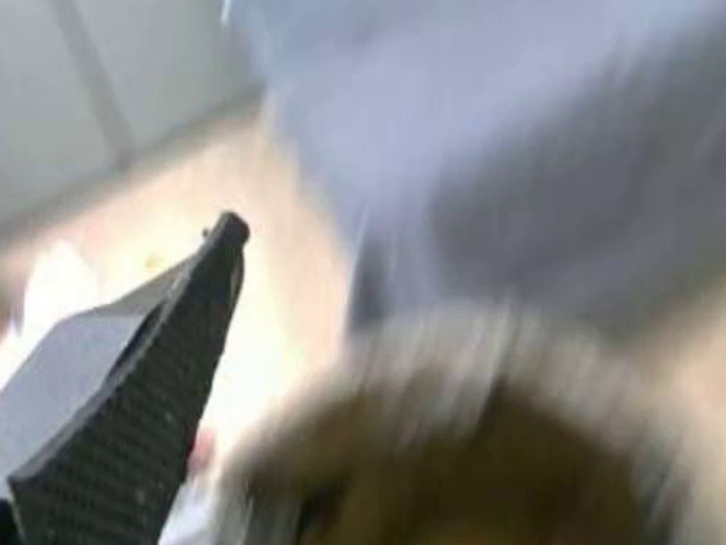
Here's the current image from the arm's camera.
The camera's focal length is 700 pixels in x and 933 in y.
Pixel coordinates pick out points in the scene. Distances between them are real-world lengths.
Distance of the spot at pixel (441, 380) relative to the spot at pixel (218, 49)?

1.67 meters

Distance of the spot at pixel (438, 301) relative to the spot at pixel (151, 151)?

1.36 meters

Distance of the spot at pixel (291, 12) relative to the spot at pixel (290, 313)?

0.43 meters

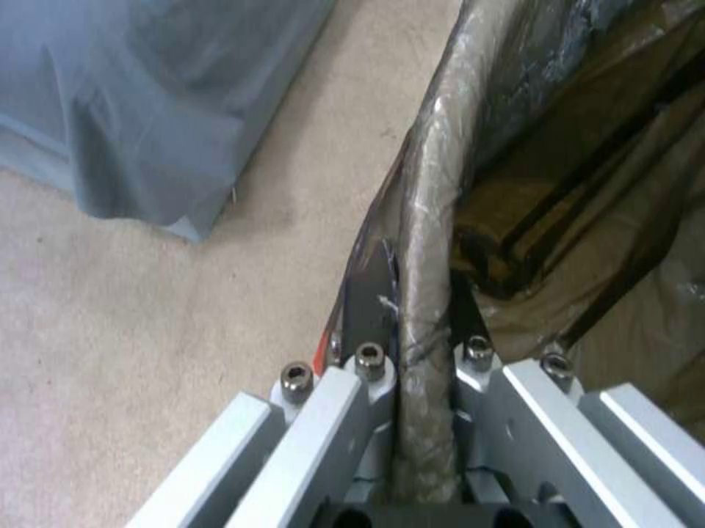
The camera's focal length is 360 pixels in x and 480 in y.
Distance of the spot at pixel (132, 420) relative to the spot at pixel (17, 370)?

0.21 meters

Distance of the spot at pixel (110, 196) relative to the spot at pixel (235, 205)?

0.23 meters

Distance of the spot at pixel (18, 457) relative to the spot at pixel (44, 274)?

0.23 meters

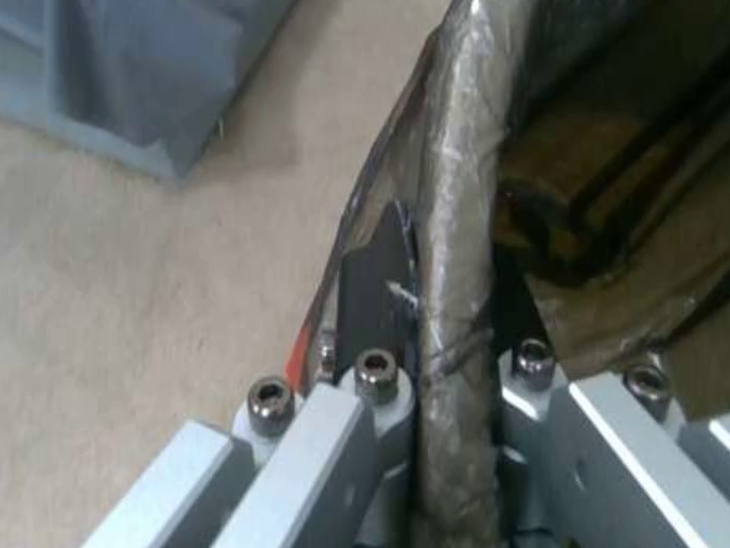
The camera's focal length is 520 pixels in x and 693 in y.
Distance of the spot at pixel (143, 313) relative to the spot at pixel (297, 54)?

0.36 meters

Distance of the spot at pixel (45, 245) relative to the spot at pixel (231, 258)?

0.24 meters

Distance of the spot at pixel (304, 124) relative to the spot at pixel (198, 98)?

0.20 meters

